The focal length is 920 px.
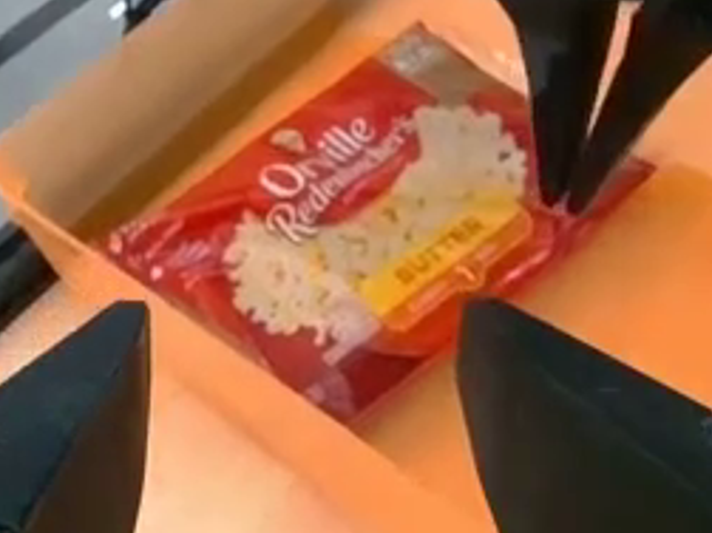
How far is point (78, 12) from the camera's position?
175.1 centimetres

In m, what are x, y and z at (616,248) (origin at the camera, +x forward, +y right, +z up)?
(0.311, 0.082, 0.007)

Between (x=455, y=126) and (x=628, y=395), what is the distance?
25.0 centimetres

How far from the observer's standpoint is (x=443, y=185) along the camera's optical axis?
311 mm

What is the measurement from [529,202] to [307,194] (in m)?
0.071

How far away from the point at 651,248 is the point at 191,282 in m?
0.147

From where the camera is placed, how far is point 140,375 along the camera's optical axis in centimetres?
9.3

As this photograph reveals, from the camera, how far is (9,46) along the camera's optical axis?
5.600ft

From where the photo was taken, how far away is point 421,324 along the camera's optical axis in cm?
28.4

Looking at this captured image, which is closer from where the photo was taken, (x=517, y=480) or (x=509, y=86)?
(x=517, y=480)

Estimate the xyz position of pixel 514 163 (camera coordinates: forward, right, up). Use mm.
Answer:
(316, 52, 35)

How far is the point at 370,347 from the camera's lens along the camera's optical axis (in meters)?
0.279

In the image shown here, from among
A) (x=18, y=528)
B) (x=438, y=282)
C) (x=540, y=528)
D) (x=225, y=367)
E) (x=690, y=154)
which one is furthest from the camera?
(x=690, y=154)

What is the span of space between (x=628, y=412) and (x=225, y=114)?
0.891 feet

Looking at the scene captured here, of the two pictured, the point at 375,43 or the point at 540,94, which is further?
the point at 375,43

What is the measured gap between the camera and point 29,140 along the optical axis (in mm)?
263

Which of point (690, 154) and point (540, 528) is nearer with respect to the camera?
point (540, 528)

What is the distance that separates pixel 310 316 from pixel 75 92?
0.100 metres

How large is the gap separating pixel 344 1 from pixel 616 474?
30.5cm

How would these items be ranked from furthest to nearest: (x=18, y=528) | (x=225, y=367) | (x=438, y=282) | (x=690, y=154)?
(x=690, y=154), (x=438, y=282), (x=225, y=367), (x=18, y=528)

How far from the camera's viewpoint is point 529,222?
0.304 meters

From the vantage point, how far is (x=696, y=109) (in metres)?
0.344

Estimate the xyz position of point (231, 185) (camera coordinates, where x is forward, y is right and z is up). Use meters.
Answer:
(0.308, -0.043, 0.027)
